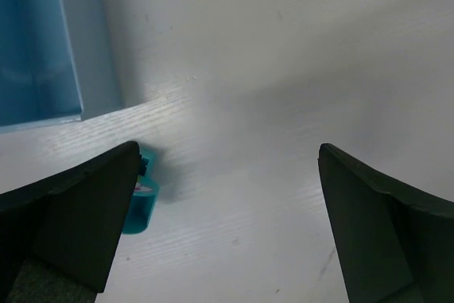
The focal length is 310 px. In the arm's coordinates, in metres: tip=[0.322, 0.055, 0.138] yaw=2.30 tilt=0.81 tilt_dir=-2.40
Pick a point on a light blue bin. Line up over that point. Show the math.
Light blue bin: pixel (46, 68)
Where the gripper would land: (237, 122)
Offset right in the picture ≈ -0.163 m
Offset up in the picture ≈ 0.048 m
Picture right, in the arm's axes = (cos(yaw), sin(yaw)) = (cos(2.30), sin(2.30)) = (-0.666, 0.746)
Picture up, in the arm's axes = (-sin(yaw), cos(yaw)) = (-0.746, -0.666)
Move = offset right * picture right + offset up * picture up = -0.163 * (-0.666, 0.746) + 0.048 * (-0.746, -0.666) = (0.073, -0.154) m
New position = tip + move = (0.322, 0.055) + (0.073, -0.154) = (0.395, -0.099) m
Length of the move = sqrt(0.073^2 + (-0.154)^2) = 0.170 m
Lined up to begin with (within 0.02 m)? 0.170 >= 0.02, so no
